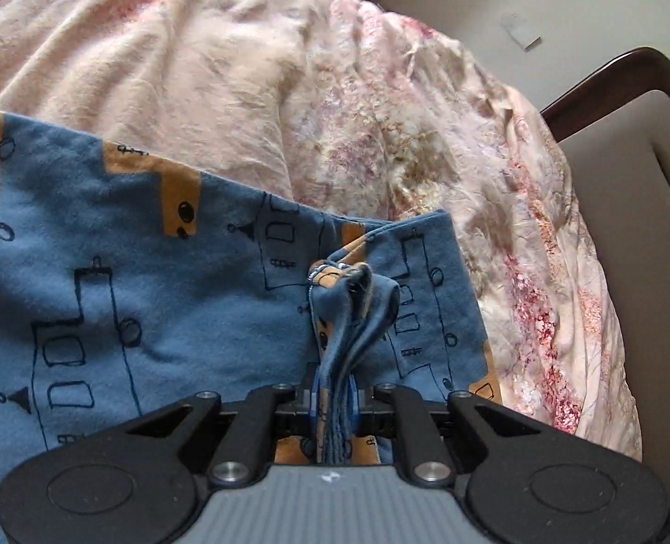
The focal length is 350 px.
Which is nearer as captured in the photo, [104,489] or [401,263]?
[104,489]

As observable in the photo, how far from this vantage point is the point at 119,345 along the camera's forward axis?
0.103 meters

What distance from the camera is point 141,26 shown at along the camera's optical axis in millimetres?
139

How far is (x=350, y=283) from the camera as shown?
0.415ft

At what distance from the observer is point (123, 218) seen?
0.112m

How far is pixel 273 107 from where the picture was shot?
0.181 meters

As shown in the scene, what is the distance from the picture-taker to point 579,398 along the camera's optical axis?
0.948ft

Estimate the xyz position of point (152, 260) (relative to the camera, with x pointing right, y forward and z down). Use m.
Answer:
(-0.070, 0.119, -0.005)

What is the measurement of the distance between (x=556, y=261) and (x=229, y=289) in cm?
43.2

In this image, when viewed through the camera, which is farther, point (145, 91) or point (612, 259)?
point (612, 259)

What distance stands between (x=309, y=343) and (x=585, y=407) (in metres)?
0.382

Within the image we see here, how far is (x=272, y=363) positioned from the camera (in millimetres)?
140

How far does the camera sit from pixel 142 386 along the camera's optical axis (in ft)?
0.337

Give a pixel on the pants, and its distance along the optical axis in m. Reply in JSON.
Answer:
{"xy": [120, 255], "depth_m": 0.110}

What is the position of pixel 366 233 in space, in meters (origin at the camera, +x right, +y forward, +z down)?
(0.017, 0.188, -0.021)

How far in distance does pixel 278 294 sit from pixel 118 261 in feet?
0.237

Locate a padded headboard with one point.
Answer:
(629, 162)

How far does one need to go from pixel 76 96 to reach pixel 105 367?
126 millimetres

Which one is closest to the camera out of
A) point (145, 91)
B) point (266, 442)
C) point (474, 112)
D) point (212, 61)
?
point (266, 442)
